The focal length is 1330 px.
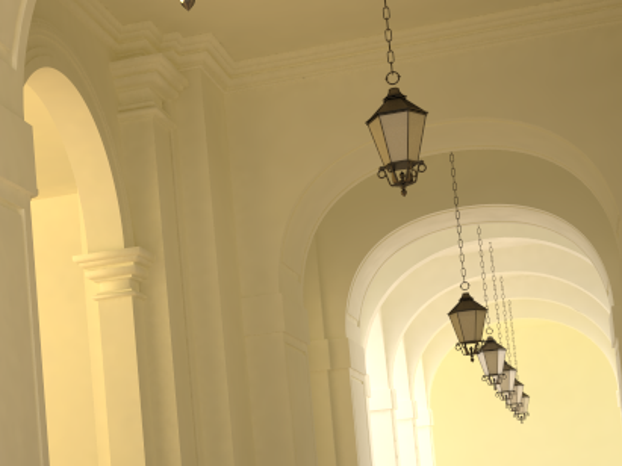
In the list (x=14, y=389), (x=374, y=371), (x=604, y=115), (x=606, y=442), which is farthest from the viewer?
(x=606, y=442)

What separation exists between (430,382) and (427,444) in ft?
5.37

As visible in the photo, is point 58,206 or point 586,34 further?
point 58,206

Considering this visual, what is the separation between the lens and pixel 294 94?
15.1 m

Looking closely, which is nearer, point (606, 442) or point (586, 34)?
point (586, 34)

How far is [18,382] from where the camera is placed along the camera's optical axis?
281 inches

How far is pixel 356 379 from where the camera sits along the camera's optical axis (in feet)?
64.5

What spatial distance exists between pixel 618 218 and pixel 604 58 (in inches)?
64.9

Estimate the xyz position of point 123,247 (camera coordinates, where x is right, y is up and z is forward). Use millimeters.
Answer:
(-1804, -131, 12763)

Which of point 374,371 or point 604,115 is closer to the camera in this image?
point 604,115

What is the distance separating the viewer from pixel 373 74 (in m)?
14.9

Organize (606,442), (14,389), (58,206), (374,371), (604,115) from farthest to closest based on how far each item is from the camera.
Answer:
(606,442) > (374,371) > (58,206) > (604,115) > (14,389)

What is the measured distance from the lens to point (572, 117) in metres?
14.4

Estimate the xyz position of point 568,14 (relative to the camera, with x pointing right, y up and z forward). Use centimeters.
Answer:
(260, 220, 1454)

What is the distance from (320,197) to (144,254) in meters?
3.29

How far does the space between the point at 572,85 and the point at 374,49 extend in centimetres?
209

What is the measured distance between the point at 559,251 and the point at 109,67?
1609 cm

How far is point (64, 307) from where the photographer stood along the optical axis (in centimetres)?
1990

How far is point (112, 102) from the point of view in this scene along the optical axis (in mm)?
13331

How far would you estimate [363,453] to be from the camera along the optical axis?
19.3m

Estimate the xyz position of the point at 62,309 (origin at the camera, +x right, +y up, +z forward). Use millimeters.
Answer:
(-3754, -1135, 19898)

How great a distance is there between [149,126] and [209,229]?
4.17ft

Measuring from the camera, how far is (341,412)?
18825mm
